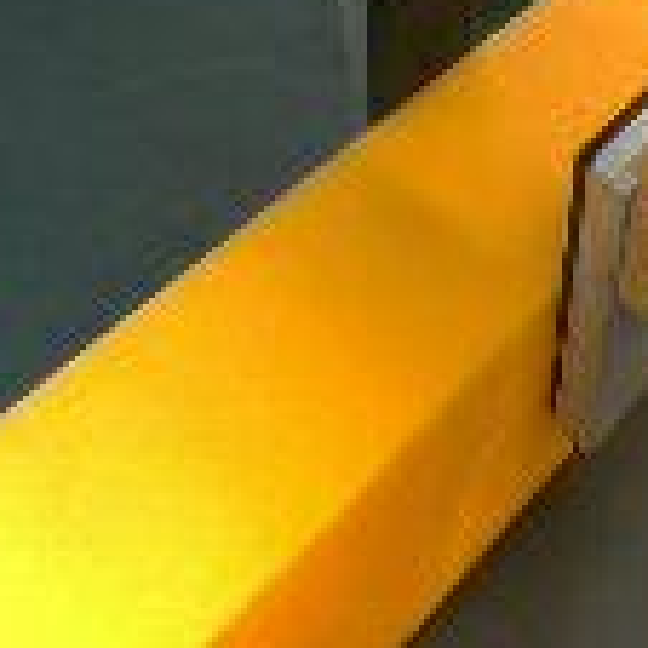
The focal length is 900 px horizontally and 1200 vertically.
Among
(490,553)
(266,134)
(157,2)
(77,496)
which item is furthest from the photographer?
(157,2)

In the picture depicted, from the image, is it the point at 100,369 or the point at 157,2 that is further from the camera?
the point at 157,2

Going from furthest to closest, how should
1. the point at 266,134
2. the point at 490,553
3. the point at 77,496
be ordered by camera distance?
the point at 266,134 → the point at 490,553 → the point at 77,496

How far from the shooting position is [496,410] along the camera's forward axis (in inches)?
4.80

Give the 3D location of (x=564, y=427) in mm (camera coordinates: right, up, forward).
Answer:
(36, -11, 131)

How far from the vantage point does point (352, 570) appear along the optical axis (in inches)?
4.37

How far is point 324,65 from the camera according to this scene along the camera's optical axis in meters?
0.22

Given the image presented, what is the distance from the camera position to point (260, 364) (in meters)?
0.12

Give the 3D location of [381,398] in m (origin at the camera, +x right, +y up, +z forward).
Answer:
(0.007, -0.007, 0.111)

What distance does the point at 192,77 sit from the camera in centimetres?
22.0

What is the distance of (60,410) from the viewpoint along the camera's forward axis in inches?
4.43

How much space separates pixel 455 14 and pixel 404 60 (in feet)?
0.03

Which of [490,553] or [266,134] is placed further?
[266,134]

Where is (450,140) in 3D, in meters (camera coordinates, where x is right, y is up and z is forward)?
(0.019, 0.021, 0.138)

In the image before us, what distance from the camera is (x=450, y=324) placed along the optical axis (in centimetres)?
11.7

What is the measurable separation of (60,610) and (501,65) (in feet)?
0.30

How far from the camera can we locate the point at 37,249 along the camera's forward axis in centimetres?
19.2

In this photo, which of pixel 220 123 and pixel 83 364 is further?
pixel 220 123

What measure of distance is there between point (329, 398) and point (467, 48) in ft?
0.19

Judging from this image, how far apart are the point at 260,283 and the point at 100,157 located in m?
0.10

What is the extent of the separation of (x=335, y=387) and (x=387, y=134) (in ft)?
0.13

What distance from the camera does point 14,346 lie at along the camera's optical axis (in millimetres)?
179

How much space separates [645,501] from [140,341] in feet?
0.28
